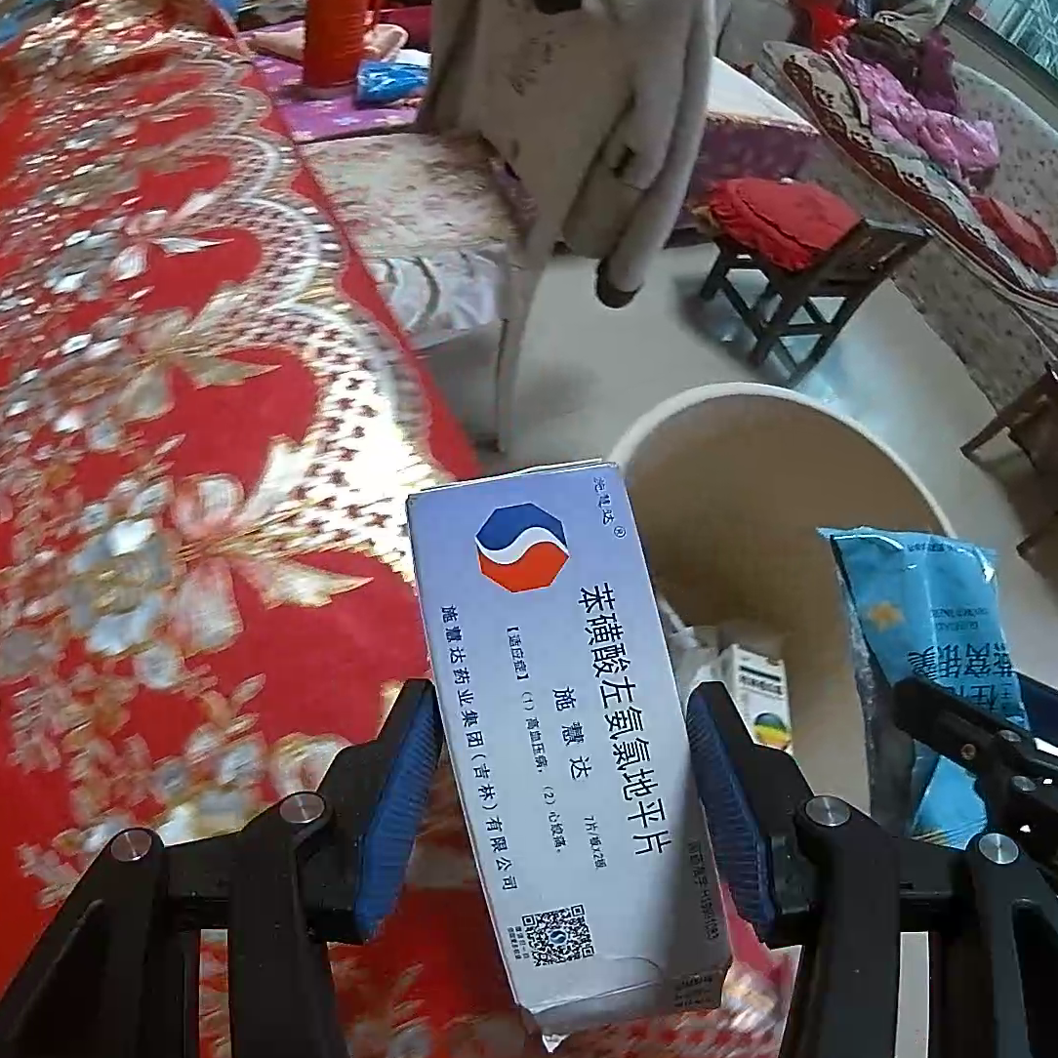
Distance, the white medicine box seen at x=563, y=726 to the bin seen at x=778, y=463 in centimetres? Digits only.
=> 32.5
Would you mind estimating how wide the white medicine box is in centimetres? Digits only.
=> 4.5
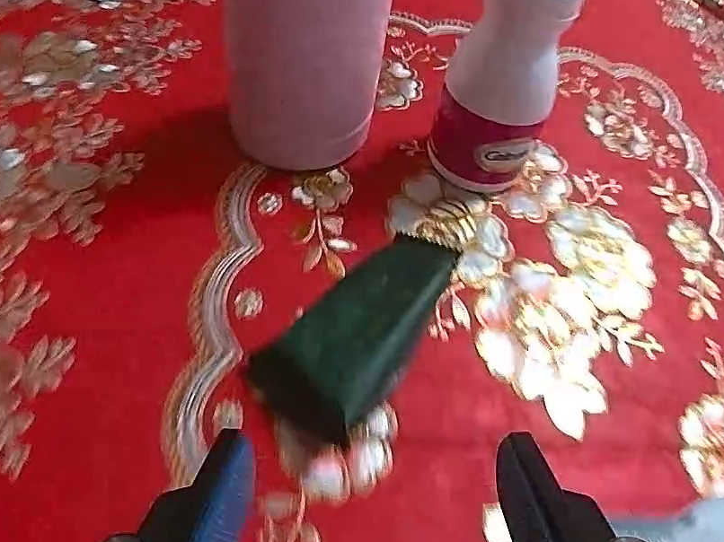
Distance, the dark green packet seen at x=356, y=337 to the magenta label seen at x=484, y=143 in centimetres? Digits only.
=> 10.7
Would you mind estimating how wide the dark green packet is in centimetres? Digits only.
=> 3.8
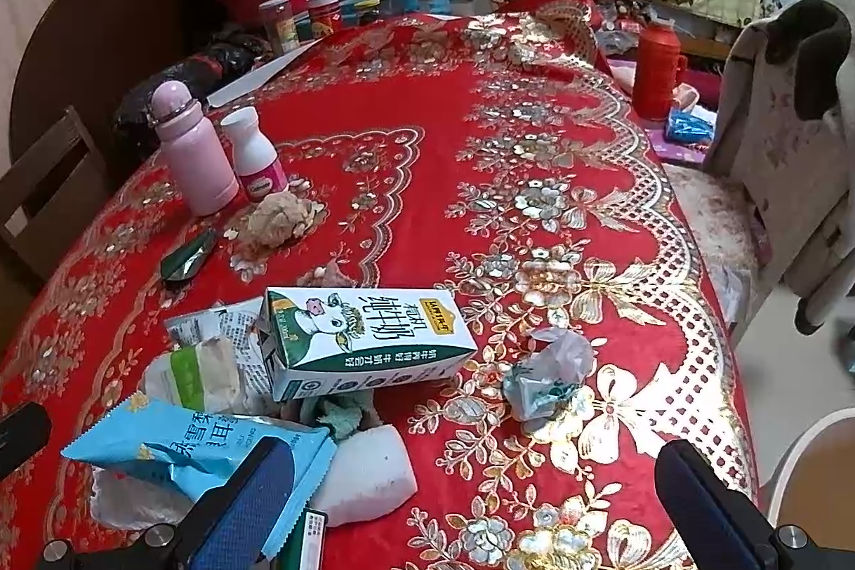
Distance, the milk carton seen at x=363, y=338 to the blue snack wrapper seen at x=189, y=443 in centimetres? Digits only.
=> 10.4
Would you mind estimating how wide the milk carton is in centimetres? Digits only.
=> 5.5
